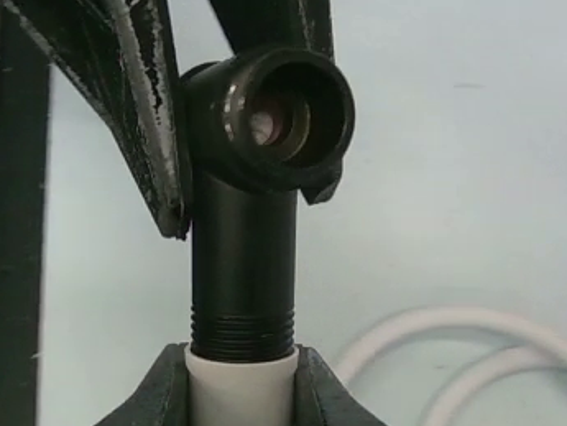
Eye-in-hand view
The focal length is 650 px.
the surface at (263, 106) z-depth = 11.6 centimetres
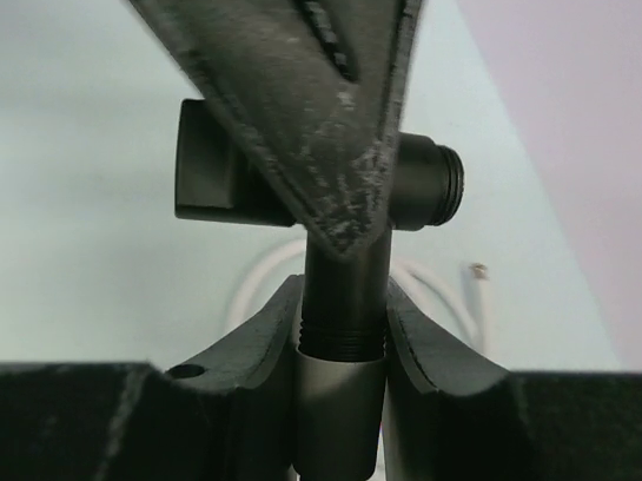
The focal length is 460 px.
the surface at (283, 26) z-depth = 7.6 centimetres
